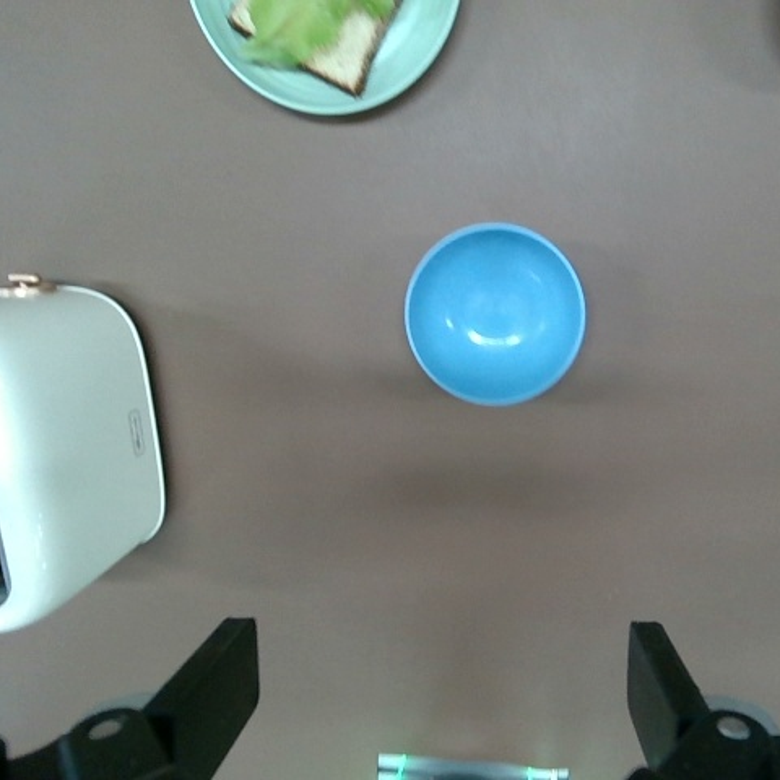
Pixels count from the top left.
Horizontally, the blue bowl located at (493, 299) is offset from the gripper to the right.
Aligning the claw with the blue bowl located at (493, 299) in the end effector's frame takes 1.5 cm right and 11.0 cm up.
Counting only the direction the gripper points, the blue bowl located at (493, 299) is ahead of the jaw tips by 35.3 cm.
